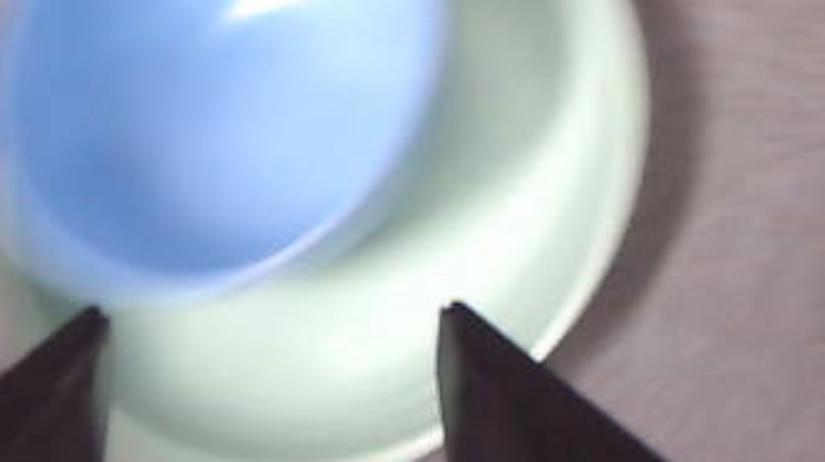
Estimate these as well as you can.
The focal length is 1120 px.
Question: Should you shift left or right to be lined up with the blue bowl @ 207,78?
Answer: I'd say left.

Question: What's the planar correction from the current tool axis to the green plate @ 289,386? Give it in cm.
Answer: Adjust 1 centimetre to the right and 12 centimetres down.

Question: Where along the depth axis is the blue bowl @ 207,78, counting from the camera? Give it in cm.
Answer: Estimated at 35 centimetres.

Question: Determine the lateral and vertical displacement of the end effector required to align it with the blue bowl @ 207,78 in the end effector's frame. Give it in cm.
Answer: The alignment correction needed for the blue bowl @ 207,78 in gripper coordinates is 2 centimetres left and 6 centimetres down.

